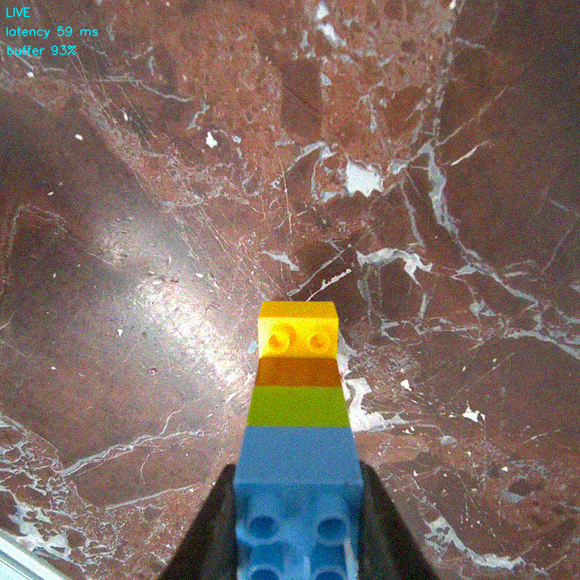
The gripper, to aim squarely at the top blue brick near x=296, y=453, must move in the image up.
